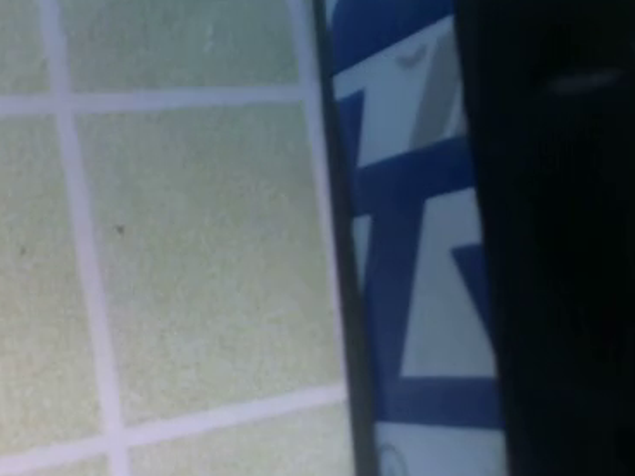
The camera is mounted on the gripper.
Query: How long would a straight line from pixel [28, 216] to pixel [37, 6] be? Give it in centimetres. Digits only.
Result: 3.0
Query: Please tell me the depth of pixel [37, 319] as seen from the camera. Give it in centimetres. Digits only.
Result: 14.6
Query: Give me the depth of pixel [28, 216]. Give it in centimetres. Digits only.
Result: 14.7
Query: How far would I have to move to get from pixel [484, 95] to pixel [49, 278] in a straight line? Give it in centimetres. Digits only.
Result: 6.5
